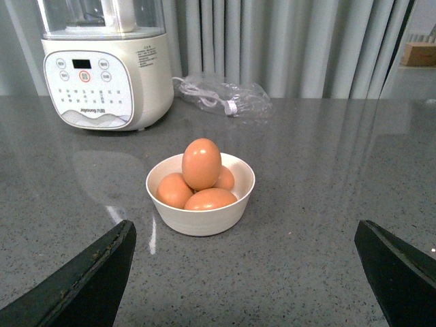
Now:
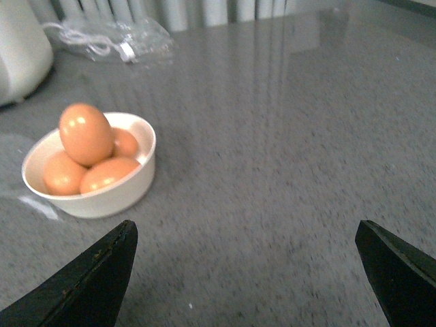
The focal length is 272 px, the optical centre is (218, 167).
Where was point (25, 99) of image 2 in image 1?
[145, 129]
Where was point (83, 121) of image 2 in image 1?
[204, 153]
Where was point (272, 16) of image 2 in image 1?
[366, 98]
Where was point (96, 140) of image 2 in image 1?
[208, 170]
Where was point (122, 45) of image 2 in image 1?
[228, 101]
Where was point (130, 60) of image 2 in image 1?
[232, 114]
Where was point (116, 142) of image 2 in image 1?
[219, 176]
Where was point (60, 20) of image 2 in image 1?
[184, 76]
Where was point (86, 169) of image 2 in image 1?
[192, 192]
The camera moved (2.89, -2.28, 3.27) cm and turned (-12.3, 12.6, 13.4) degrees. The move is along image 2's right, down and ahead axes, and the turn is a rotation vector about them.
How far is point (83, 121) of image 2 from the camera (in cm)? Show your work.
In image 1: (204, 153)
Lens distortion: small
With the camera's turn undone = (204, 153) rotated by (12.3, -12.6, -13.4) degrees = (131, 103)
Parallax in x = 131 − 83 = 48 px
Pixels from centre = 131 − 218 = -87 px
Depth = (focal length × move right − pixels from centre × move ahead) / parallax = (272 × 2.89 − (-87) × 3.27) / 48 = (786.08 − (-284.49)) / 48 = 1070.57 / 48 = 22.3 cm
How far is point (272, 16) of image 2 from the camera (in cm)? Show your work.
In image 1: (366, 98)
Lens distortion: small
With the camera's turn undone = (366, 98) rotated by (12.3, -12.6, -13.4) degrees = (279, 14)
Parallax in x = 279 − 272 = 7 px, too small to triangulate
Estimated depth ≈ 68.2 cm
